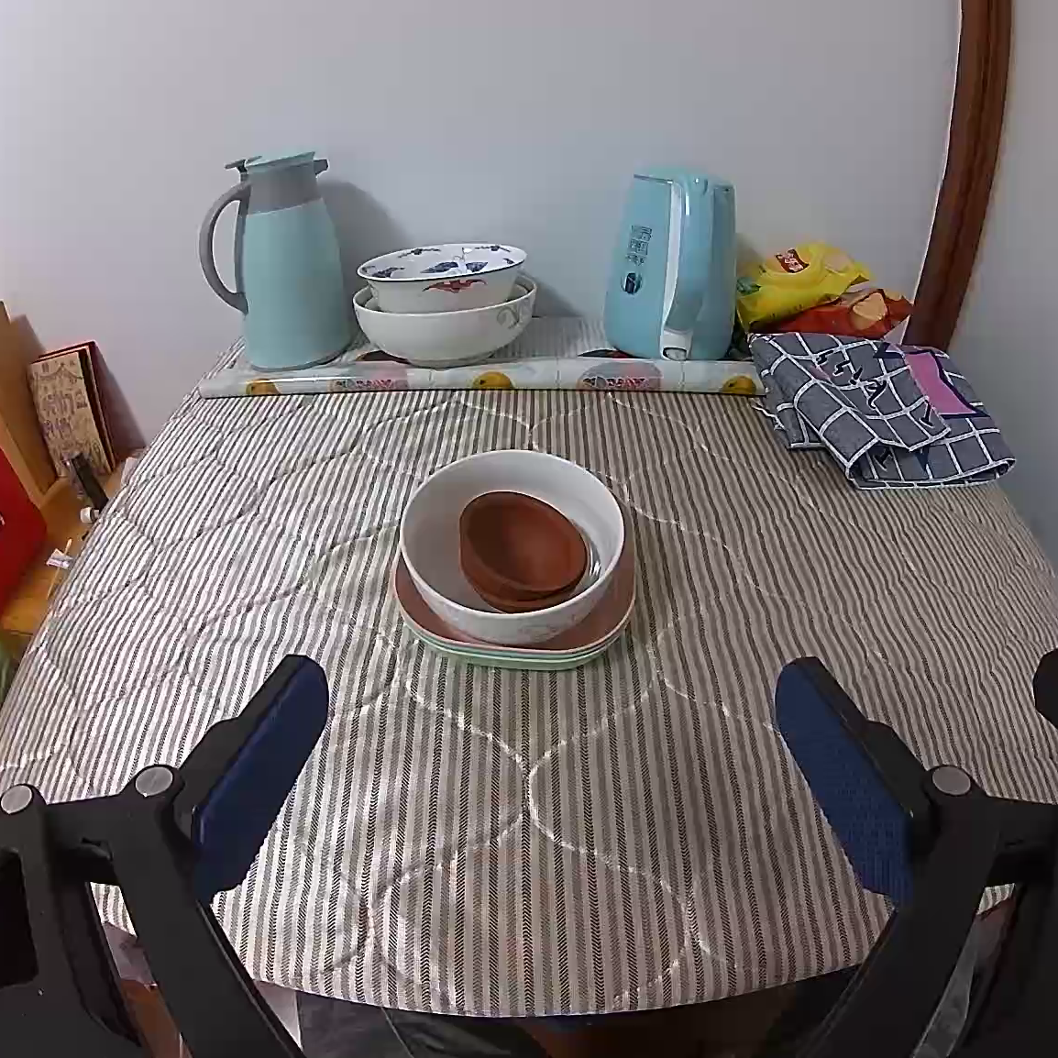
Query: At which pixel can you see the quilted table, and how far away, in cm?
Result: (654,784), 26.9 cm
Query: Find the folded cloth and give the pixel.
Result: (883,408)
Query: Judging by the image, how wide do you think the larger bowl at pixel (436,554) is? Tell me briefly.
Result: roughly 12.1 cm
